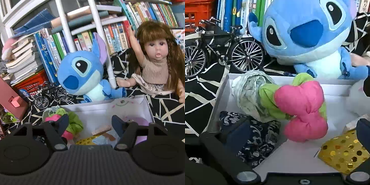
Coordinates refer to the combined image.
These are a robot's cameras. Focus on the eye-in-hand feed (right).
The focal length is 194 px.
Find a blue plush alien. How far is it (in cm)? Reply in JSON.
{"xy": [306, 27], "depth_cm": 26.2}
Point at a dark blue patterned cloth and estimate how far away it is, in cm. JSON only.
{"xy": [259, 141], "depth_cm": 19.1}
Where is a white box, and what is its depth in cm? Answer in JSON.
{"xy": [223, 97], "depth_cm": 25.5}
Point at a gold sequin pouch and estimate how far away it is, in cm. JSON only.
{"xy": [344, 151], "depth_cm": 19.7}
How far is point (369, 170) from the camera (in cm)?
6.0
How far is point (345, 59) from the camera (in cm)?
32.9
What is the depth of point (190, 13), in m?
0.306
